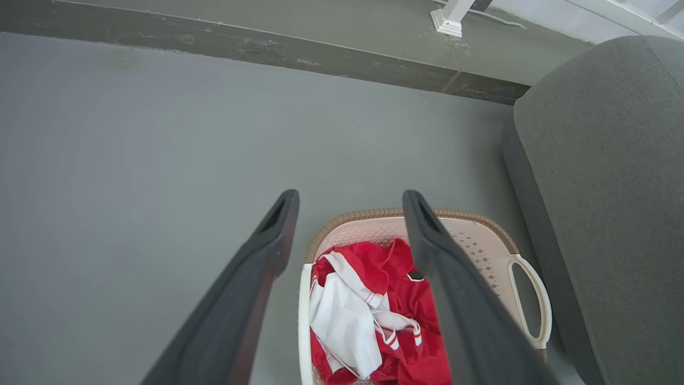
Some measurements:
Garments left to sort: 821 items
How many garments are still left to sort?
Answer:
821 items
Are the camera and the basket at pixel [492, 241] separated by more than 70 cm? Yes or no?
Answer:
No.
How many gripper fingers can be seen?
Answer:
Two fingers
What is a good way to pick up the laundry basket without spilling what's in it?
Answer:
Hold it by its side handles and keep it level as you lift.
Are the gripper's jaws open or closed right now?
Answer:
The gripper is open, with a clear gap between its fingers.
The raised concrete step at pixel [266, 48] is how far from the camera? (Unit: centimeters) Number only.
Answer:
48.7
